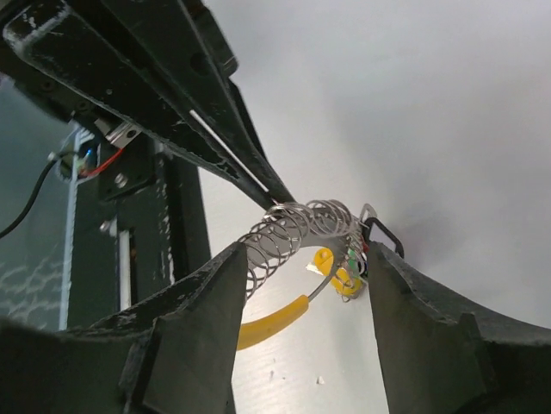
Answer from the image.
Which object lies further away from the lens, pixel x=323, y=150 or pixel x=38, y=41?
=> Probably pixel x=323, y=150.
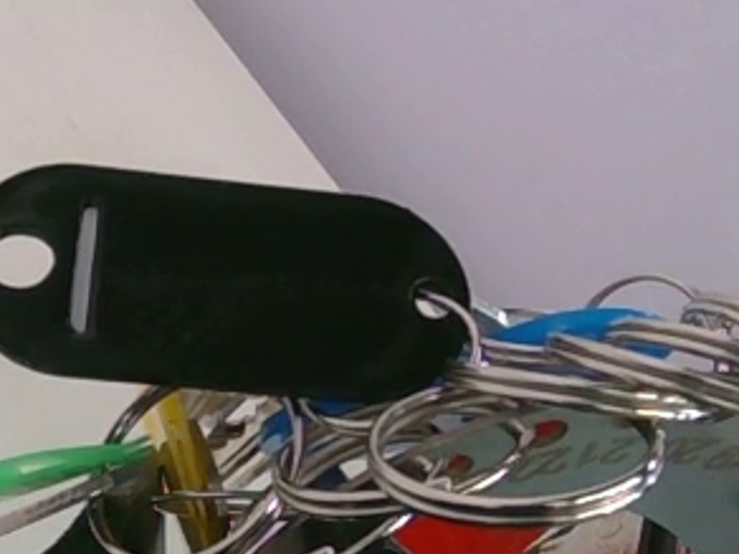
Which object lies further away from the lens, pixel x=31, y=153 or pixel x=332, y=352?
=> Probably pixel x=31, y=153.
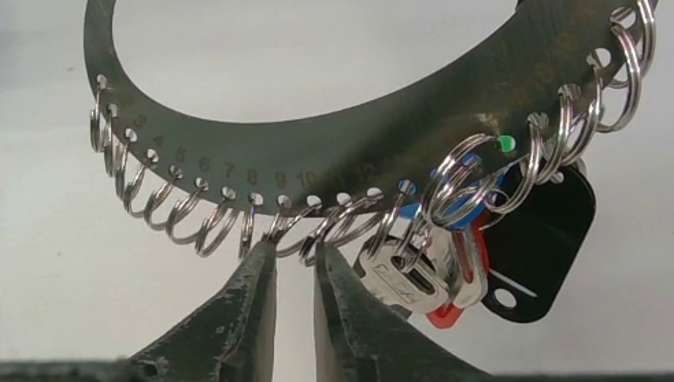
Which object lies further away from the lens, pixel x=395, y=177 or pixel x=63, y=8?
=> Probably pixel x=63, y=8.
